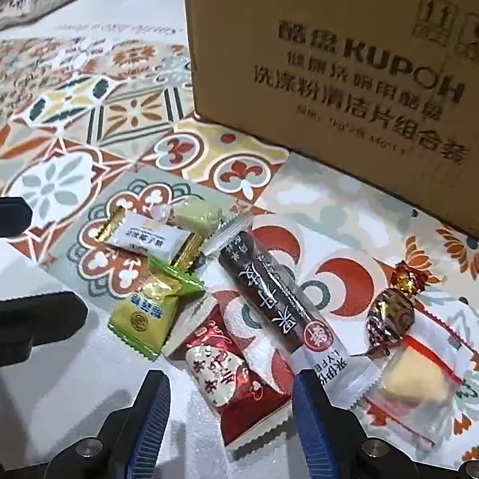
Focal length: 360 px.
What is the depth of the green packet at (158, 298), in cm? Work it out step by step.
Physical span ~ 4.4 cm
Endpoints: (128, 344), (178, 269)
Apparent span = sqrt((178 - 128)**2 + (344 - 269)**2) = 90 px
Distance = focal length * physical span / apparent span = 360 * 4.4 / 90 = 17.6 cm
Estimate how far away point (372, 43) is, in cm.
14.1
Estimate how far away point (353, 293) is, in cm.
18.1
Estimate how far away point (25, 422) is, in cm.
14.9
